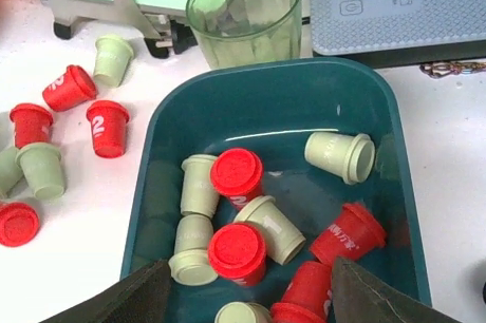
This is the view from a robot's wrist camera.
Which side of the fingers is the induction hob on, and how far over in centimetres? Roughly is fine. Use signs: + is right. +10
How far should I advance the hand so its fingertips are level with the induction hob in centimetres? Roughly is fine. 24
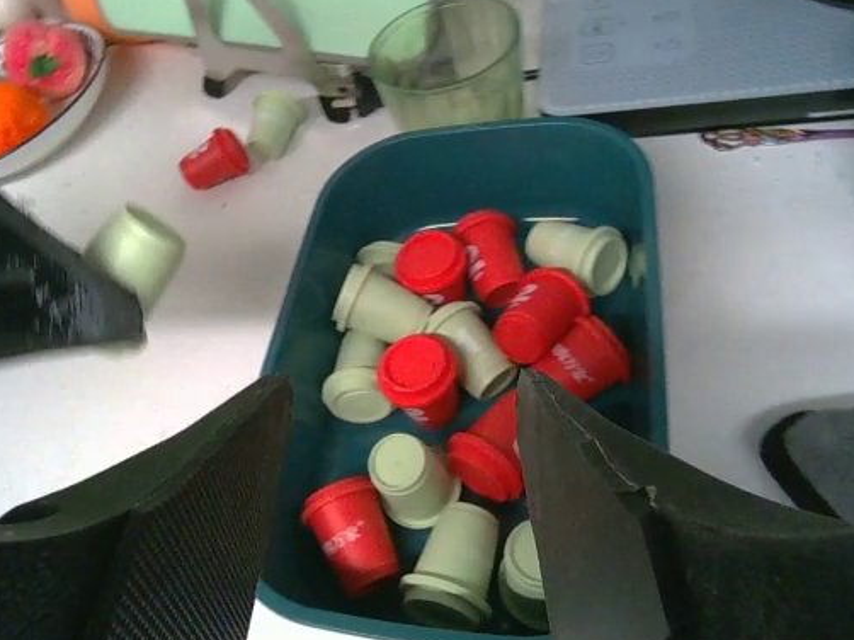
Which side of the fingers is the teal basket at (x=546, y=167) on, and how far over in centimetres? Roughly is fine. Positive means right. +8
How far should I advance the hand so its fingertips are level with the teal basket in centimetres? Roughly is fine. 20
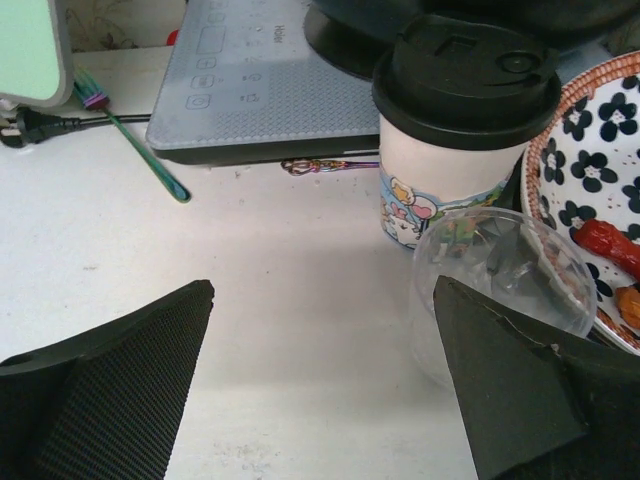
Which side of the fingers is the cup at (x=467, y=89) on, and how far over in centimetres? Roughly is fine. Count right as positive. +7
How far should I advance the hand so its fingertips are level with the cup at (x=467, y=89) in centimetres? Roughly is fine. 7
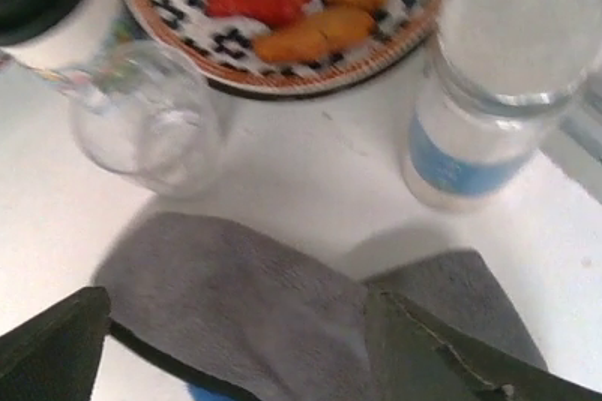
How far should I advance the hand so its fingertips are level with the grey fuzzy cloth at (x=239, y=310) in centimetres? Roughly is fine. 7
